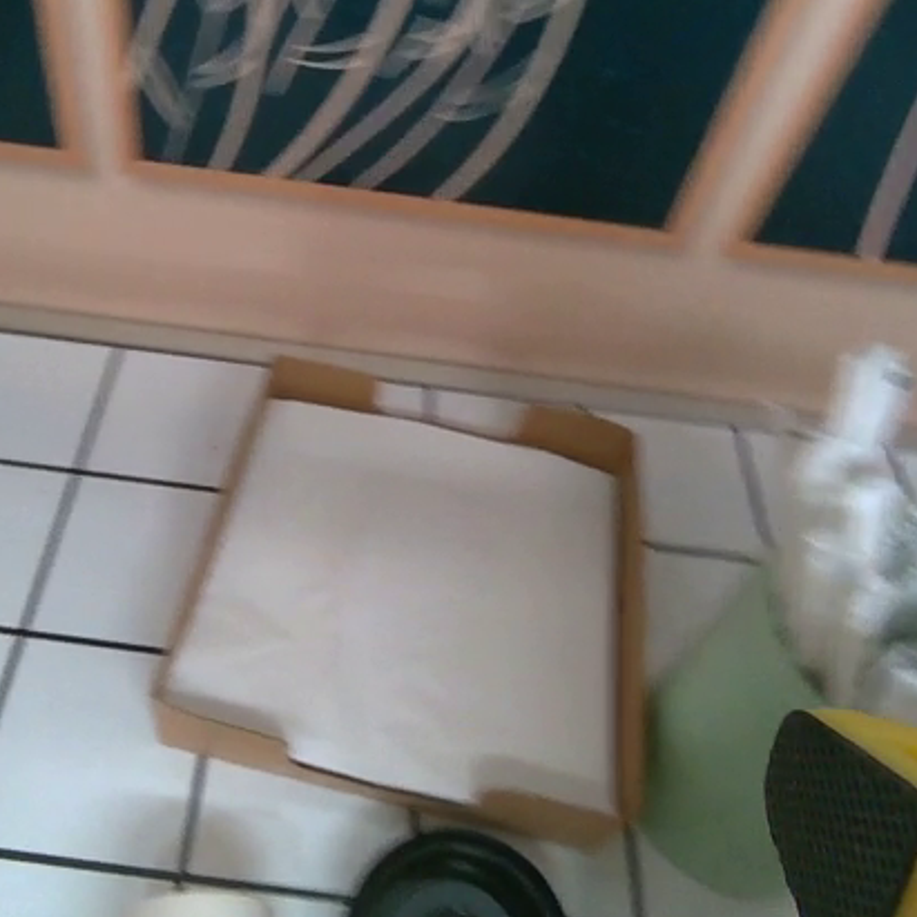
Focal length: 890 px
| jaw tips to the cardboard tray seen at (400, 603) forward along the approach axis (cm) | 28.1 |
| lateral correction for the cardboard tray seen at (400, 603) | right |
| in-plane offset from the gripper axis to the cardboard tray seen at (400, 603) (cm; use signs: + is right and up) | (3.2, -19.7) |
